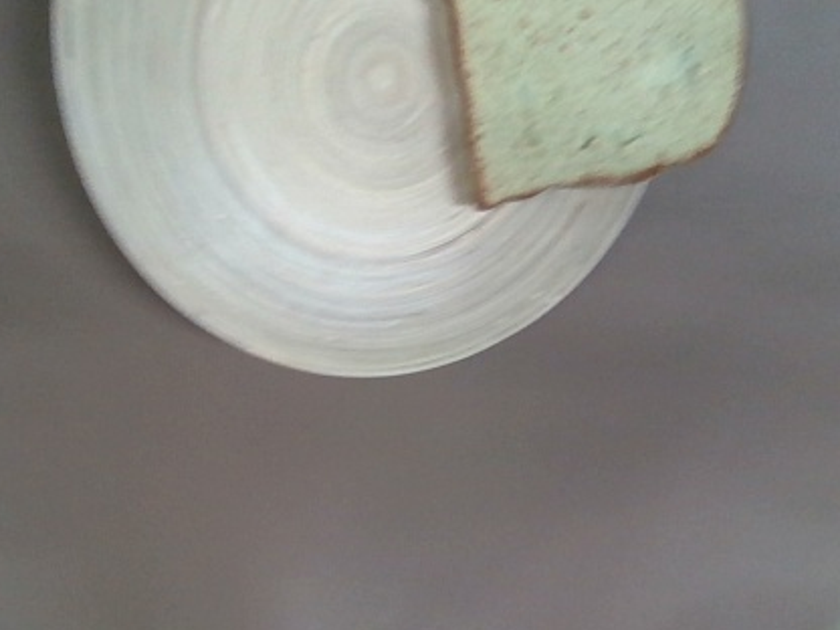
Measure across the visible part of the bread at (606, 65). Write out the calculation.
Physical size ≈ 14.1 cm
Edge pixels: (461, 88), (744, 44)
Size in pixels = √((744 - 461)² + (88 - 44)²) = 286 px
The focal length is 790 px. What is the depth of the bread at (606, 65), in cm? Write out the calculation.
Distance = focal length · physical size / size in pixels = 790 · 14.1 / 286 = 38.9 cm
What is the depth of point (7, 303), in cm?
39.6
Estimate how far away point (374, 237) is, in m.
0.430
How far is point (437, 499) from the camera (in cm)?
55.9
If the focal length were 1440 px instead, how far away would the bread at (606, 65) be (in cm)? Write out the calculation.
Distance = focal length · physical size / size in pixels = 1440 · 14.1 / 286 = 71.0 cm
